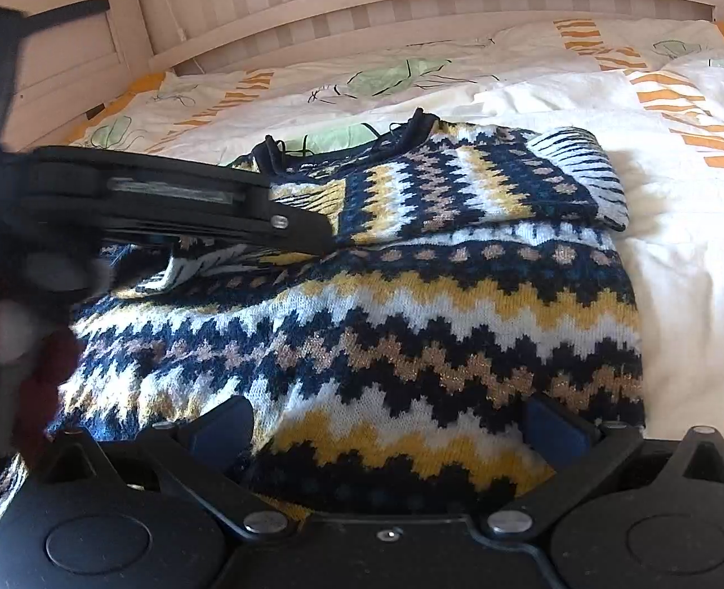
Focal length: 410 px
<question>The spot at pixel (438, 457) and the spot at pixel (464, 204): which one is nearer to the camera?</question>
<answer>It looks like the spot at pixel (438, 457) is nearer.</answer>
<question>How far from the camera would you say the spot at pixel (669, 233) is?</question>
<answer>About 174 mm from the camera.</answer>
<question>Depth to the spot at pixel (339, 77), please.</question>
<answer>I'd say 812 mm.</answer>
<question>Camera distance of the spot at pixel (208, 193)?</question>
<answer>It's 120 mm away.</answer>
